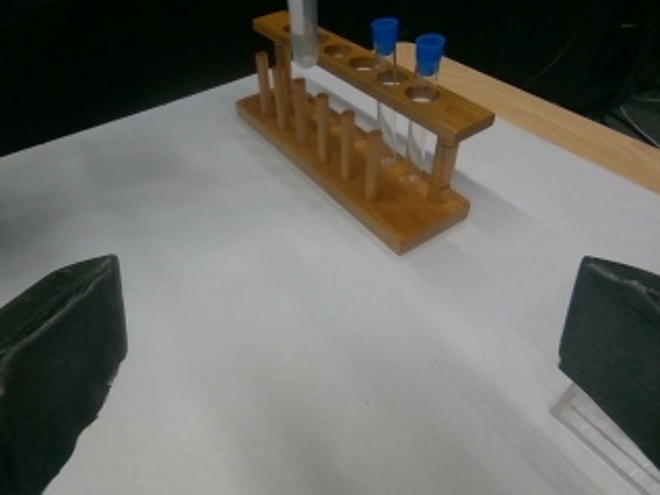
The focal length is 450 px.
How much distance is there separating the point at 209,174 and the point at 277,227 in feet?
0.307

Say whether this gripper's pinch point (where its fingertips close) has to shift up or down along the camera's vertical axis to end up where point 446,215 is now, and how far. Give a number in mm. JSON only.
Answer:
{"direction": "up", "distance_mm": 29}

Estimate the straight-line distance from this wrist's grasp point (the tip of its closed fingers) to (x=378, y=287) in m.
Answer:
0.185

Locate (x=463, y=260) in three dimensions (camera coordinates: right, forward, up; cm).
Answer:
(9.0, 31.1, -0.9)

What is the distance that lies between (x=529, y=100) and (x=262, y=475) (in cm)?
47.0

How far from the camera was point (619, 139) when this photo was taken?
451mm

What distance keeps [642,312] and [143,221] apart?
1.074ft

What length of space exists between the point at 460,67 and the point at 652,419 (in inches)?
22.06

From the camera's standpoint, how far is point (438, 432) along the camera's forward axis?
0.755 feet

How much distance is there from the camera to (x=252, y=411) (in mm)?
235

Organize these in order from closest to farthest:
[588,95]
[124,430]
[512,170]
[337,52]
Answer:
[124,430] → [337,52] → [512,170] → [588,95]

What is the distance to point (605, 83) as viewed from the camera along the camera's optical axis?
1520mm

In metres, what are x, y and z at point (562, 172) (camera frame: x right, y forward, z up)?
(0.189, 0.380, 0.062)

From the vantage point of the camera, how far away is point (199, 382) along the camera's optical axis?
246 millimetres

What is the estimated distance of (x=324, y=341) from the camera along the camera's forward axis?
10.46 inches

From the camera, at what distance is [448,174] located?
1.023 ft

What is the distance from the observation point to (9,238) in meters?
0.323

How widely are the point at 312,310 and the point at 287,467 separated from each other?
0.309ft

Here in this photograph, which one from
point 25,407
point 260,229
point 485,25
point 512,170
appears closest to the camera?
point 25,407

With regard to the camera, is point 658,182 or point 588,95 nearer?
point 658,182

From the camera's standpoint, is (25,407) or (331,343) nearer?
(25,407)

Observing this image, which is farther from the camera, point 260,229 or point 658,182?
point 658,182

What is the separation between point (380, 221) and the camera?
31.7cm

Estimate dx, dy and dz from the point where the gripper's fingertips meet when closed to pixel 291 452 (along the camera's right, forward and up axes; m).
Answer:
(-0.019, 0.108, -0.095)

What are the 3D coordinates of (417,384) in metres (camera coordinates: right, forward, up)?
(0.047, 0.248, -0.074)

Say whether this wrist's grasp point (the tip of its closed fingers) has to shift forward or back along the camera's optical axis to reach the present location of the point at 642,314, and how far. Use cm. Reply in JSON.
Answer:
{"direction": "back", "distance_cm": 3.8}

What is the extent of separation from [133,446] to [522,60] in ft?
5.079
